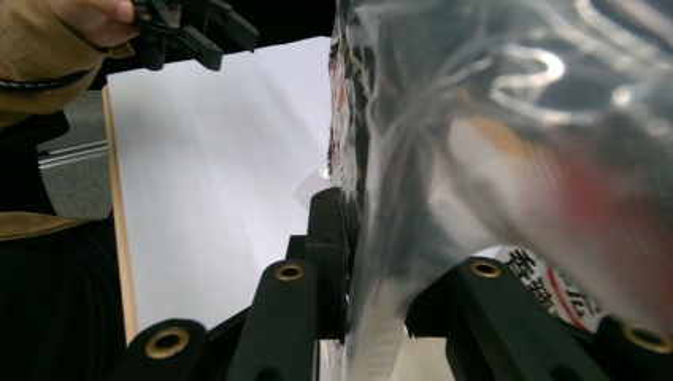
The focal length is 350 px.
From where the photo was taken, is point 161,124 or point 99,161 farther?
point 99,161

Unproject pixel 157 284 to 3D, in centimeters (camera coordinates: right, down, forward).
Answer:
(-18.7, 9.9, 36.0)

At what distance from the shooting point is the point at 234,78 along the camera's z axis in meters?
0.59

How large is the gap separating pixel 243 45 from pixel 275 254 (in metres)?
0.23

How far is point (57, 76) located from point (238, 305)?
1.124 feet

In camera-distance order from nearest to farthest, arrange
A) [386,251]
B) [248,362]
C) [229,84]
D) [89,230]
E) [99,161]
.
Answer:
1. [248,362]
2. [386,251]
3. [89,230]
4. [229,84]
5. [99,161]

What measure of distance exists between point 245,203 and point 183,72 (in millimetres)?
315

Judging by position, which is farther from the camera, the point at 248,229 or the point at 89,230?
the point at 89,230

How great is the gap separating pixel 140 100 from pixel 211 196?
0.782ft

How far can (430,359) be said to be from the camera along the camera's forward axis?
32.0 cm

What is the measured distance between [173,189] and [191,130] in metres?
0.11

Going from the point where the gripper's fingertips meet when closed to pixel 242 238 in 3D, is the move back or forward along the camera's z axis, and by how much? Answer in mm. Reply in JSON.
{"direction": "forward", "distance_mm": 287}

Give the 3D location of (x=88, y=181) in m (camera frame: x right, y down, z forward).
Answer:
(-0.915, -0.031, 1.265)

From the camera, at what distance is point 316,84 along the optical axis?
23.45 inches

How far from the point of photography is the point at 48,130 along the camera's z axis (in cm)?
47.3

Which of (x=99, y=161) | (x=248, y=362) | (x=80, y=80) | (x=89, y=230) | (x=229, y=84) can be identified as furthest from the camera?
(x=99, y=161)

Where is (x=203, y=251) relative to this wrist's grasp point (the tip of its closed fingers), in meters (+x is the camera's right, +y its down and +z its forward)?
(-0.157, 0.062, 0.275)

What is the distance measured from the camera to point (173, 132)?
50.2 centimetres

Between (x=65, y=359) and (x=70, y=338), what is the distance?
0.073 feet

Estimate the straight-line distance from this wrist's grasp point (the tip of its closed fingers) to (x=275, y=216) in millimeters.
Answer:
320

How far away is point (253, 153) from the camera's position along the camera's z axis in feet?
1.59

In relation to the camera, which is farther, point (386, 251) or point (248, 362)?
point (386, 251)

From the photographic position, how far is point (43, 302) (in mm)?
389

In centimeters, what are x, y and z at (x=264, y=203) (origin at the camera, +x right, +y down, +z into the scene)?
(-8.9, 1.7, 43.1)

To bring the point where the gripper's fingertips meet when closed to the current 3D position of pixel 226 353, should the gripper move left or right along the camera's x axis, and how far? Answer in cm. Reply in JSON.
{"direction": "left", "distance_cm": 3.0}

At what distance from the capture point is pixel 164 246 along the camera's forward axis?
388 millimetres

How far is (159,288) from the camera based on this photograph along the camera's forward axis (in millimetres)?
358
